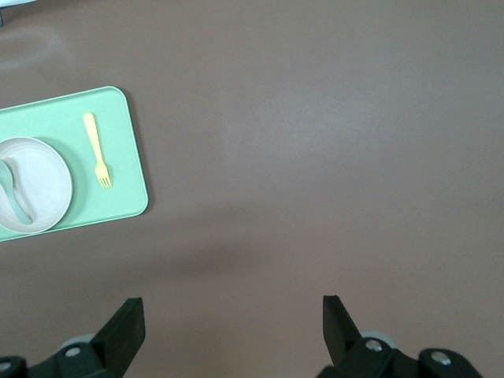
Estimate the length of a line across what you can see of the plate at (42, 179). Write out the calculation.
Actual span ≈ 19.1 cm
Edge pixels: (36, 139), (36, 232)
Span in the image = 232 − 139 = 93 px
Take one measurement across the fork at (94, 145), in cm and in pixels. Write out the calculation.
Actual span ≈ 15.6 cm
Edge pixels: (86, 113), (106, 188)
Span in the image = √((106 − 86)² + (188 − 113)²) = 78 px
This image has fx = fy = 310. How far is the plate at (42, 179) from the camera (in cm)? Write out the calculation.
Distance from the camera = focal length × actual span / span in the image = 310 × 19.1 / 93 = 63.7 cm
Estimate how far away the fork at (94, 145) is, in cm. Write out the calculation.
Distance from the camera = focal length × actual span / span in the image = 310 × 15.6 / 78 = 62.0 cm
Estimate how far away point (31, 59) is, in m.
0.617
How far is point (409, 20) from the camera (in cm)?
57.6
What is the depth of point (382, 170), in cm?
60.5
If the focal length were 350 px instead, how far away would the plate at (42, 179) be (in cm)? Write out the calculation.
Distance from the camera = focal length × actual span / span in the image = 350 × 19.1 / 93 = 71.9 cm
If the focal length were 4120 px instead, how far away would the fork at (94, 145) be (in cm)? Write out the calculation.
Distance from the camera = focal length × actual span / span in the image = 4120 × 15.6 / 78 = 824.0 cm
